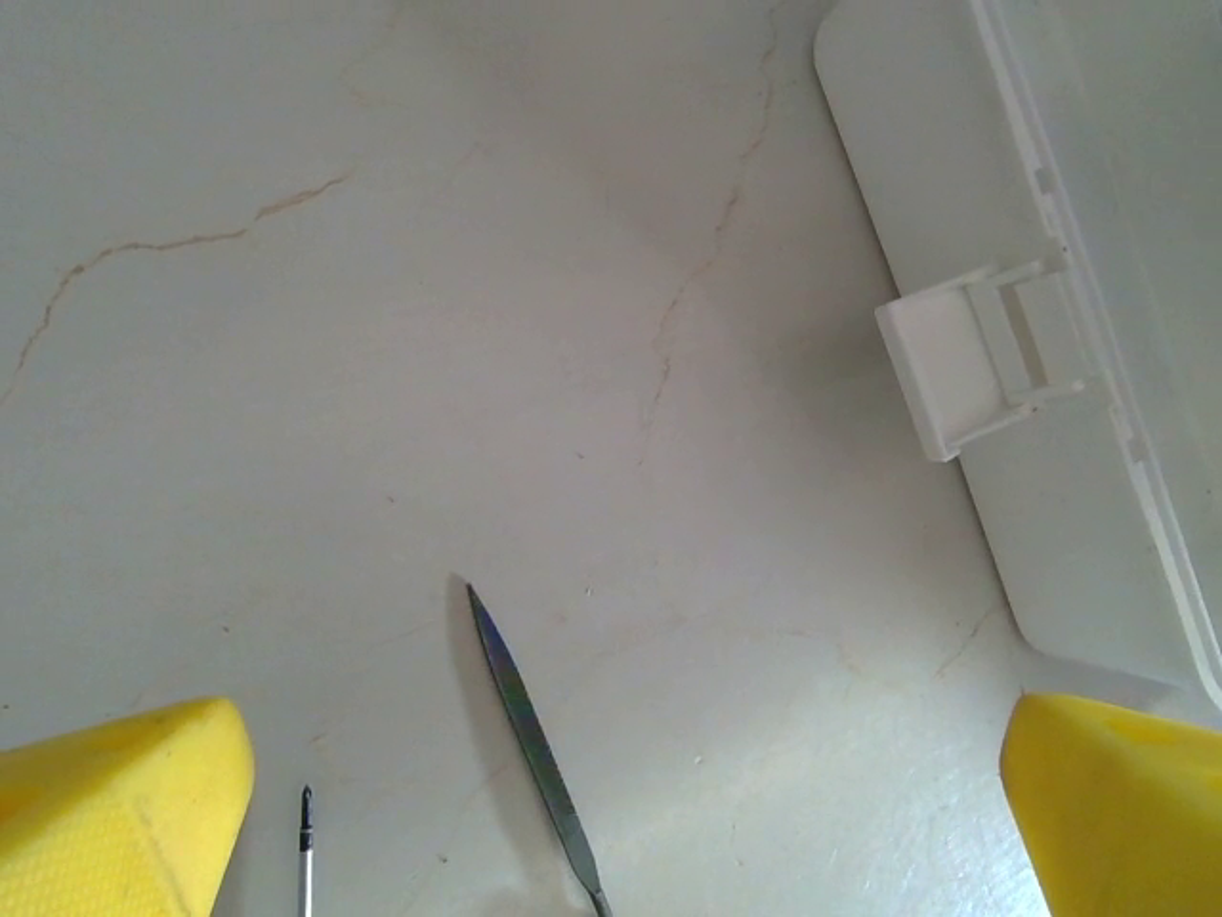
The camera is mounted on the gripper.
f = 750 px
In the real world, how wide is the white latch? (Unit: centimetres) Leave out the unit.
5.0
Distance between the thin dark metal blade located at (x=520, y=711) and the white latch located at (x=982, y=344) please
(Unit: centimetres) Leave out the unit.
17.4
